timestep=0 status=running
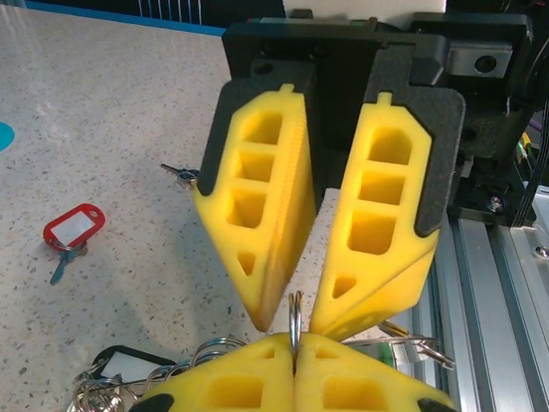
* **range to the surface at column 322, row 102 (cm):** 13.3
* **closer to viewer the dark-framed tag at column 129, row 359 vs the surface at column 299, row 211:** surface at column 299, row 211
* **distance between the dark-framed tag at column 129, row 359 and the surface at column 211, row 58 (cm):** 44.5
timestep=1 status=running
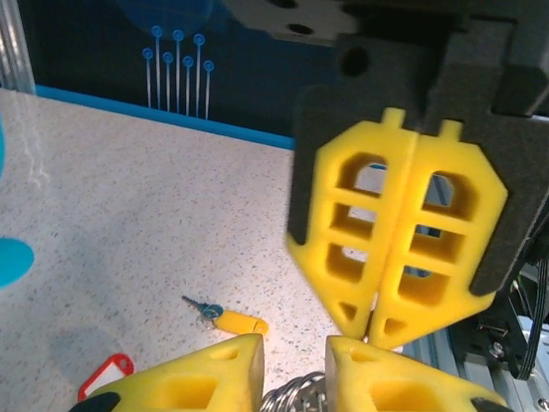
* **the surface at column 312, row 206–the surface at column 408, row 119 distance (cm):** 2.8
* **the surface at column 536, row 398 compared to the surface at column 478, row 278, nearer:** surface at column 478, row 278
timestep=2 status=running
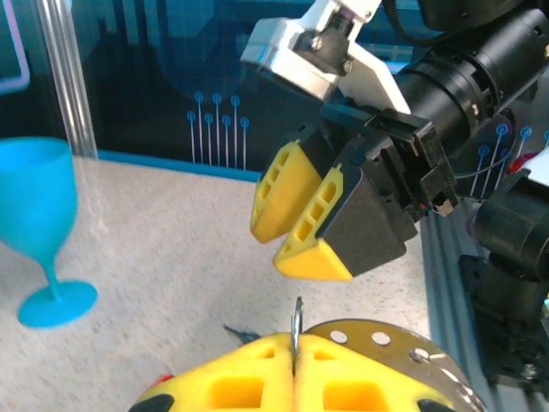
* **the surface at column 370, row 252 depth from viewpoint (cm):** 19.7
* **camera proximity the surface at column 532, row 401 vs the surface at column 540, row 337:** surface at column 532, row 401
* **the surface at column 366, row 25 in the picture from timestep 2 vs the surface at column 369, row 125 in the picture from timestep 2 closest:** surface at column 369, row 125 in the picture from timestep 2
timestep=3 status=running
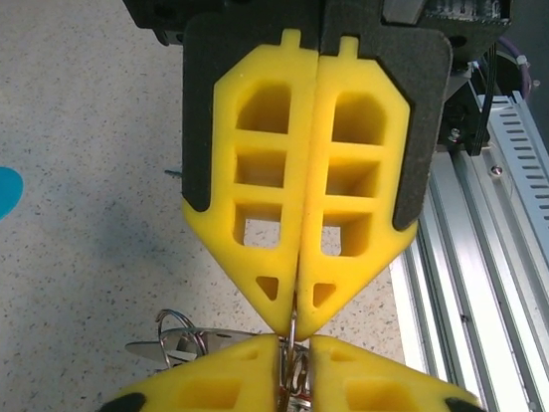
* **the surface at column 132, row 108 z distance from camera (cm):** 44.2
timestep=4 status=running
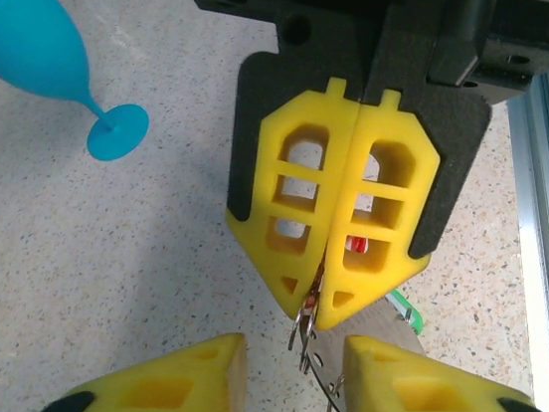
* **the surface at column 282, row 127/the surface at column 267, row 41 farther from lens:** surface at column 267, row 41
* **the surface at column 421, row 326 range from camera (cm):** 25.2
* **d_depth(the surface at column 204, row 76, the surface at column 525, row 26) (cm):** 34.3
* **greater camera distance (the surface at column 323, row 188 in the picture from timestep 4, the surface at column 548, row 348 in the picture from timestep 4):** surface at column 548, row 348 in the picture from timestep 4
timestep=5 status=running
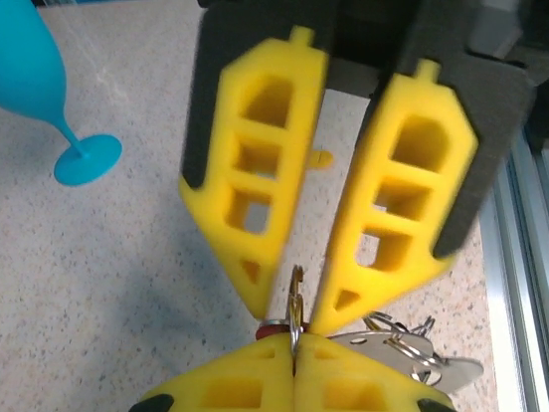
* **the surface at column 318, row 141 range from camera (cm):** 37.2
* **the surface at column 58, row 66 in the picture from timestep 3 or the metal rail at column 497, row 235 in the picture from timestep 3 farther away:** surface at column 58, row 66 in the picture from timestep 3
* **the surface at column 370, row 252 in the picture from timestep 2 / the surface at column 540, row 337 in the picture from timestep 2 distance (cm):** 29.4
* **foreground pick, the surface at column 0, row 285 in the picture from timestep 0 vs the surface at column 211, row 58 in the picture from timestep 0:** surface at column 0, row 285 in the picture from timestep 0
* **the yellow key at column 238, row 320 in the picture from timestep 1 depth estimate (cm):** 33.4
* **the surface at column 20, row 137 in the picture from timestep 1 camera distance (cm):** 56.0
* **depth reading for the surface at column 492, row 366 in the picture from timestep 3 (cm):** 26.7
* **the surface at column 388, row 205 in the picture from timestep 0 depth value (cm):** 9.4
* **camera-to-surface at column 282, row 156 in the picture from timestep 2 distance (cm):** 24.4
